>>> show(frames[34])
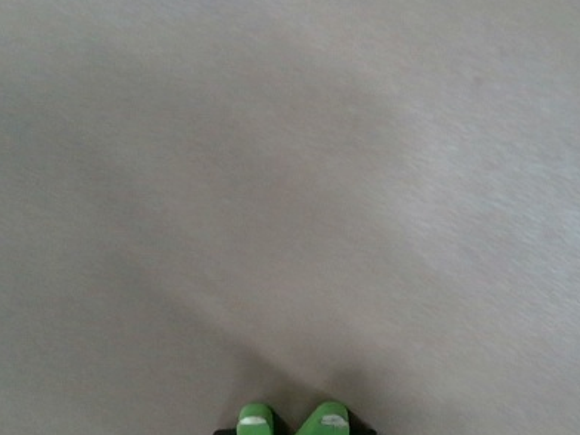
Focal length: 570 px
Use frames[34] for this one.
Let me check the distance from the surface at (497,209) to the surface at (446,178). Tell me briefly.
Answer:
Estimated: 0.016 m.
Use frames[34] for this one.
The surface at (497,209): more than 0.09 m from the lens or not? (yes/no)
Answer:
Yes
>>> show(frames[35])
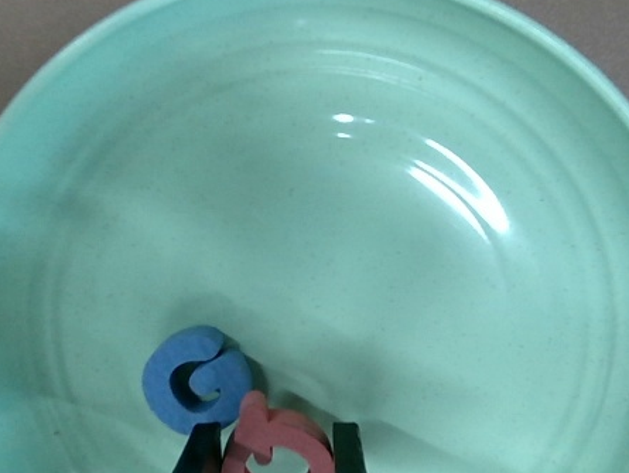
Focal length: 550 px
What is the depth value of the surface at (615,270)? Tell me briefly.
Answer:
Roughly 0.144 m from the viewpoint.
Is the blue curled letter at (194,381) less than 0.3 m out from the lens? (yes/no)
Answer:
Yes
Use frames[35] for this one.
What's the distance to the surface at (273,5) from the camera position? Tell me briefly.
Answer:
The surface at (273,5) sits about 0.128 m away.
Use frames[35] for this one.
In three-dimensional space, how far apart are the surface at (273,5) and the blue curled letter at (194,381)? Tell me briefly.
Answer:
Roughly 0.102 m in a straight line.
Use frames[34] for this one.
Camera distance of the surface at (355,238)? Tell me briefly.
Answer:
0.148 m or so.
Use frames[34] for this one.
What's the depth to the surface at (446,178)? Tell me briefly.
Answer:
I'd estimate 0.144 m.
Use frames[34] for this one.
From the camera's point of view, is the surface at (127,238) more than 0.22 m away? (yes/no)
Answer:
No
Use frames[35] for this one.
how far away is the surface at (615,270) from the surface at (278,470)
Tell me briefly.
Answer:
My estimate is 0.111 m.
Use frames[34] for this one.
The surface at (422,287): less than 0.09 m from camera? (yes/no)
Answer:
No
